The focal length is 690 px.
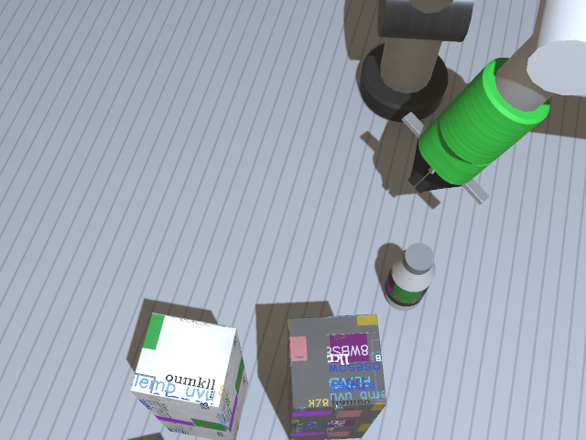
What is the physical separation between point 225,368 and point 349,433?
0.203 meters

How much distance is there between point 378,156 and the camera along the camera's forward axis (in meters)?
0.866

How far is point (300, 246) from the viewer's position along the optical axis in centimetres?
81.2

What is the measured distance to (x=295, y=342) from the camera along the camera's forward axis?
0.563 m

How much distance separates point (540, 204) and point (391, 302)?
233 mm

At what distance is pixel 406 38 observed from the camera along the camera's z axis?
0.764 meters

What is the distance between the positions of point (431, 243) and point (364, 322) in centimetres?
27.2

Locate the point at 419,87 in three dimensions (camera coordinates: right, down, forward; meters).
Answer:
(0.160, -0.167, 0.861)

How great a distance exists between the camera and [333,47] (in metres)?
0.939

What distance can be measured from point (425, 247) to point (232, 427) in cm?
26.0

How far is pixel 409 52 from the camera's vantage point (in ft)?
2.615

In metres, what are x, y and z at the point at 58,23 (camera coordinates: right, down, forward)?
(-0.324, -0.271, 0.949)

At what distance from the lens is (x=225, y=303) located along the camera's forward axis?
0.780 m

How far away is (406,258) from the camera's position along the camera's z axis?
2.267 feet

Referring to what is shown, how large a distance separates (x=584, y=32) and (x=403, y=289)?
1.081 feet

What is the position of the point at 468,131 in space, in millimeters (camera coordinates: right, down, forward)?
(153, -77, 596)

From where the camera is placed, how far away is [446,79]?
0.877 m
